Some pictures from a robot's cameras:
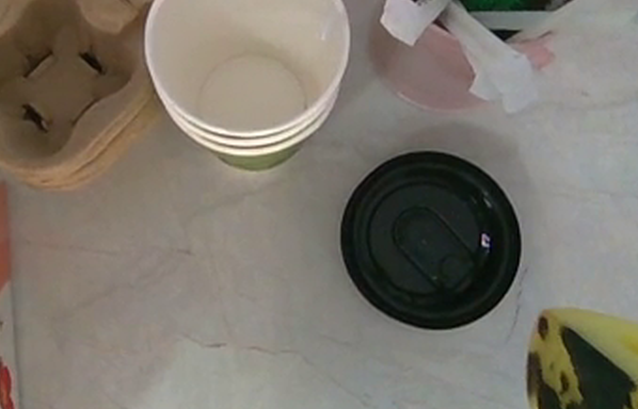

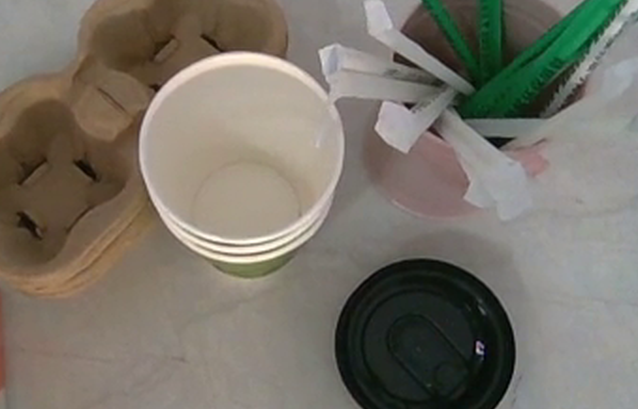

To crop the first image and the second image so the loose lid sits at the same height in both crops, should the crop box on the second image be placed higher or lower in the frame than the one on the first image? lower
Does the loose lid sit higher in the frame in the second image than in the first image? no
